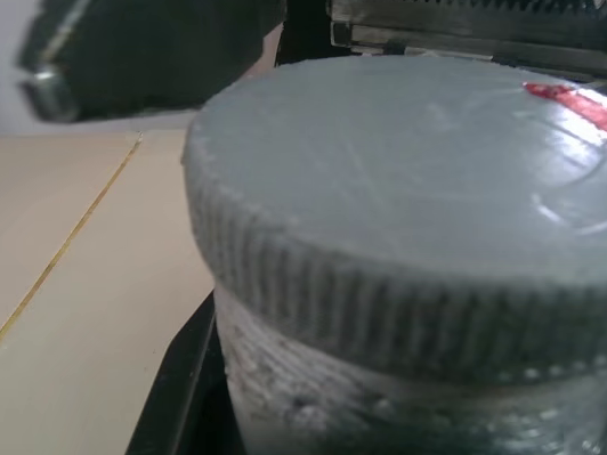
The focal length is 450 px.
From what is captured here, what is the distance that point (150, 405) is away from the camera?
62mm

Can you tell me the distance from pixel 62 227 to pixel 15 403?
0.641 ft

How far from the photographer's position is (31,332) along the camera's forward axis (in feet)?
0.999

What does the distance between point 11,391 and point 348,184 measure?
11.46 inches

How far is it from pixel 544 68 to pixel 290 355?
7.0 centimetres

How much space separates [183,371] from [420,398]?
0.112ft

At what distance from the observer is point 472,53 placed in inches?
3.42

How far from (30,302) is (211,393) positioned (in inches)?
12.78

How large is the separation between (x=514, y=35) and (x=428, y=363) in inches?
2.59

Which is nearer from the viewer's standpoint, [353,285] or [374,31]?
[353,285]

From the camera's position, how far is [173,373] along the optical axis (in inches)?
2.58

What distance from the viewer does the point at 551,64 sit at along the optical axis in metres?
0.080

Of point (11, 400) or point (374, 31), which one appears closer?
point (374, 31)

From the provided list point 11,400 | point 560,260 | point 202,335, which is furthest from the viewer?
point 11,400

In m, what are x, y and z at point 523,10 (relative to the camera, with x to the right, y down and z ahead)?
(0.040, -0.040, 0.079)

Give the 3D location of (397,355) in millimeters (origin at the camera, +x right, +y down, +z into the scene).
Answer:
(10, 14, 49)

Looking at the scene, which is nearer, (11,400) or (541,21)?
(541,21)

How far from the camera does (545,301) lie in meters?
0.043

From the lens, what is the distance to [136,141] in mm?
586

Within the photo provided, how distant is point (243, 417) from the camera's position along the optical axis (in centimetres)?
6.2

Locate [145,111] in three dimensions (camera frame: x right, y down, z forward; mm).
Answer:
(-23, -17, 66)

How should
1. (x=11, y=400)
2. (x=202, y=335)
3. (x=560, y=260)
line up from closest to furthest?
(x=560, y=260) → (x=202, y=335) → (x=11, y=400)

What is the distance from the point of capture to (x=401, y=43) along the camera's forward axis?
0.297 feet
